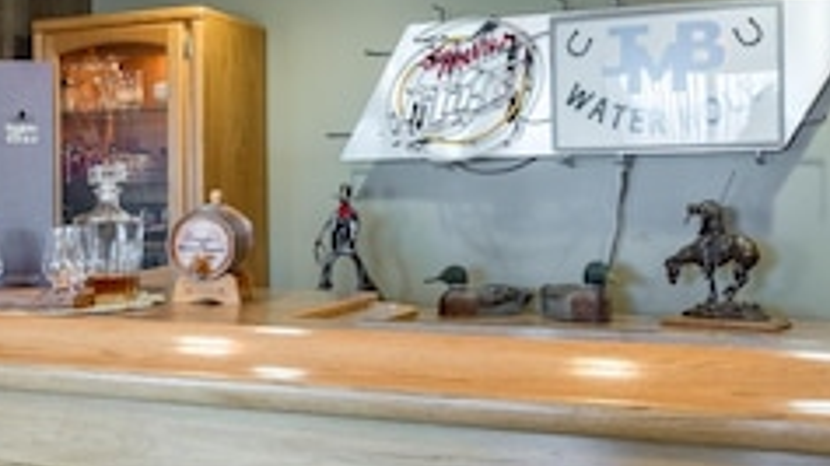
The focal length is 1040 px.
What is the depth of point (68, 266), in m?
2.076
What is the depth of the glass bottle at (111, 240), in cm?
224.2
